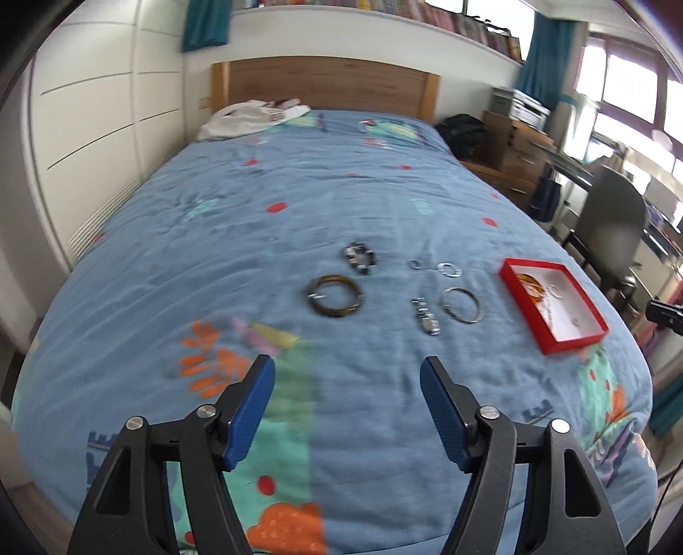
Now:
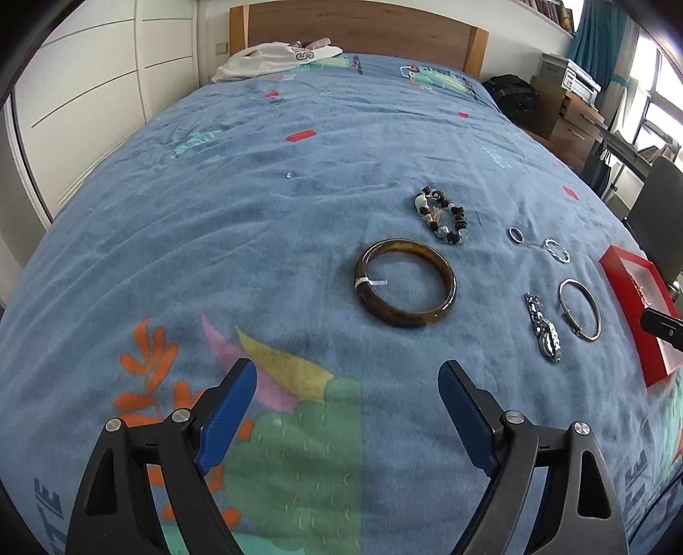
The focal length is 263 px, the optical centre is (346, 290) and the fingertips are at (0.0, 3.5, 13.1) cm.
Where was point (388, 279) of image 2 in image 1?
[326, 294]
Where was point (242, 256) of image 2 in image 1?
[249, 287]
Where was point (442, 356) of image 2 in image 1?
[351, 329]
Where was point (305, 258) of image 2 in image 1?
[282, 287]
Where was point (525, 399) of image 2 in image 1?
[407, 353]
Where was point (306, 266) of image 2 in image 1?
[283, 291]
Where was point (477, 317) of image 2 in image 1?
[375, 311]
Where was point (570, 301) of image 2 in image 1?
[452, 300]
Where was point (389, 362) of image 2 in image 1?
[325, 331]
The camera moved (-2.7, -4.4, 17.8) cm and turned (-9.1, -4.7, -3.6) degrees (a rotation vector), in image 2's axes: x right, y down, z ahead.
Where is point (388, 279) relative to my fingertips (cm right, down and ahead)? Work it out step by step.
Same point in image 1: (326, 294)
Lens distortion: small
Without the rotation = (326, 294) rotated by (9.1, 4.7, 3.6) degrees = (349, 251)
Disparity in x = 349 - 388 = -39 px
Pixels from centre = 349 - 346 = 3 px
Depth = (focal length · move right - pixels from centre · move ahead) / disparity = (263 · (-2.7) - 3 · 17.8) / (-39) = (-710.1 - 53.4) / (-39) = -763.5 / (-39) = 19.6 cm
Right of the camera = (x - centre x) · depth / focal length = (388 - 346) · 19.6 / 263 = 3.1 cm
Down from the camera = (y - centre y) · depth / focal length = (279 - 290) · 19.6 / 263 = -0.8 cm
Offset = (right, down, depth) - fingertips = (3.1, -0.8, 19.6) - (0.0, 3.5, 13.1) = (3.1, -4.3, 6.5) cm
Between the fingers? no
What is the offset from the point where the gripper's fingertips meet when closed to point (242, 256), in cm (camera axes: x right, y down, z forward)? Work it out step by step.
Same point in image 1: (249, 287)
Lens distortion: small
Without the rotation = (249, 287) rotated by (9.1, 4.7, 3.6) degrees = (273, 240)
Disparity in x = 273 - 242 = 31 px
Pixels from centre = 273 - 346 = -73 px
Depth = (focal length · move right - pixels from centre · move ahead) / disparity = (263 · (-2.7) - (-73) · 17.8) / 31 = (-710.1 - (-1299.4)) / 31 = 589.3 / 31 = 19.0 cm
Right of the camera ≈ -8.0 cm
Down from the camera ≈ -2.6 cm
Offset = (right, down, depth) - fingertips = (-8.0, -2.6, 19.0) - (0.0, 3.5, 13.1) = (-8.0, -6.1, 5.9) cm
Between the fingers? no
